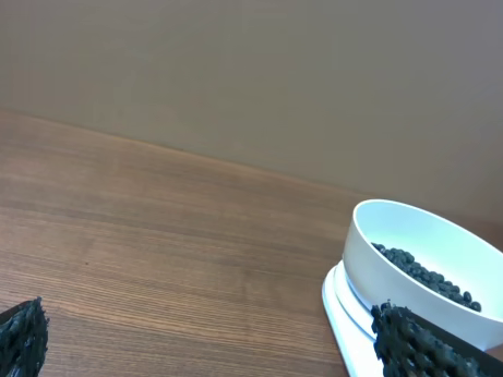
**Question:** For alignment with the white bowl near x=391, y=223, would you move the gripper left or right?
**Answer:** right

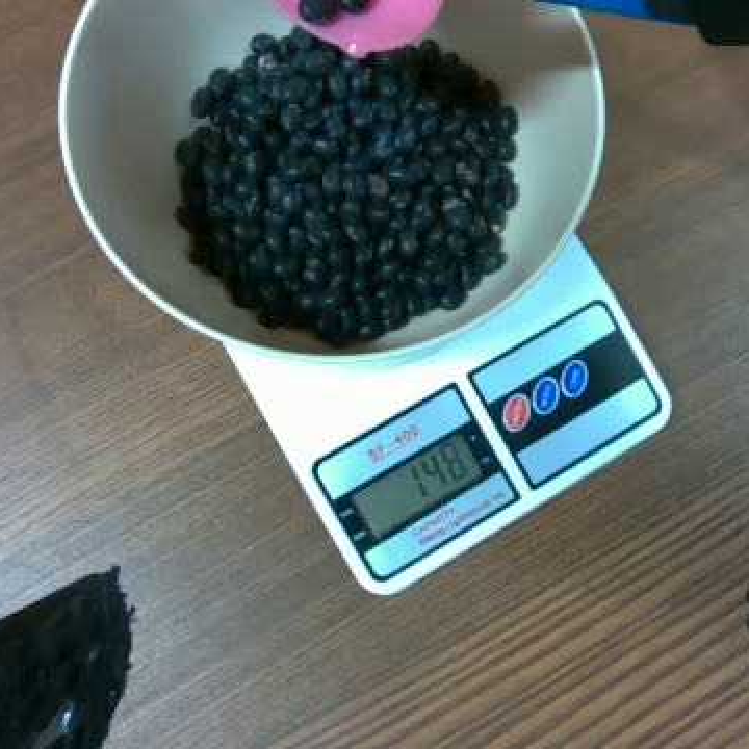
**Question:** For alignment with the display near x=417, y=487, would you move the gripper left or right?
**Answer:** left

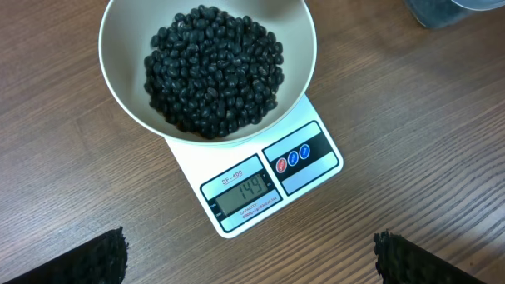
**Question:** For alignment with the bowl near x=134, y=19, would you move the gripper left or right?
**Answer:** left

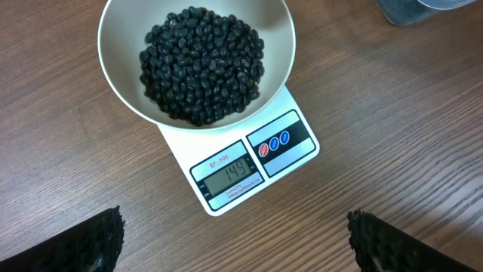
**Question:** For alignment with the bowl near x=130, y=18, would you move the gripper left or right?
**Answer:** left

